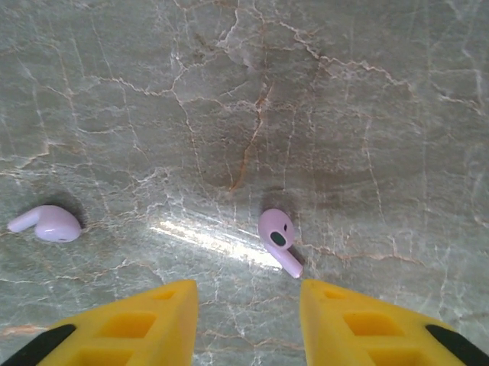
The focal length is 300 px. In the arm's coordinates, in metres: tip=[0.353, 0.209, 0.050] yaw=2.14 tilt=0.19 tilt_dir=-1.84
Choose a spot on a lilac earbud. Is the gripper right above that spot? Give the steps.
Lilac earbud: at (276, 228)
Where the gripper would land: (258, 241)
Error right in the picture ≈ 0.007 m
Error up in the picture ≈ 0.009 m
Picture right, in the arm's axes = (cos(yaw), sin(yaw)) = (cos(2.14), sin(2.14)) = (-0.539, 0.842)
Picture up, in the arm's axes = (-sin(yaw), cos(yaw)) = (-0.842, -0.539)
Move = error right × picture right + error up × picture up = 0.007 × (-0.539, 0.842) + 0.009 × (-0.842, -0.539) = (-0.011, 0.001) m
Target = tip + move = (0.353, 0.209) + (-0.011, 0.001) = (0.342, 0.210) m
Distance to move = √((-0.011)² + 0.001²) = 0.011 m
Lined up (within 0.02 m)? 0.011 < 0.02, so yes
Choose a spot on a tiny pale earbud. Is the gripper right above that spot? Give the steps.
Tiny pale earbud: at (56, 225)
Where the gripper would land: (258, 241)
Error right in the picture ≈ -0.081 m
Error up in the picture ≈ 0.008 m
Picture right, in the arm's axes = (cos(yaw), sin(yaw)) = (cos(2.14), sin(2.14)) = (-0.539, 0.842)
Picture up, in the arm's axes = (-sin(yaw), cos(yaw)) = (-0.842, -0.539)
Move = error right × picture right + error up × picture up = -0.081 × (-0.539, 0.842) + 0.008 × (-0.842, -0.539) = (0.037, -0.073) m
Target = tip + move = (0.353, 0.209) + (0.037, -0.073) = (0.390, 0.136) m
Distance to move = √(0.037² + (-0.073)²) = 0.082 m
Lined up (within 0.02 m)? 0.082 ≥ 0.02, so no
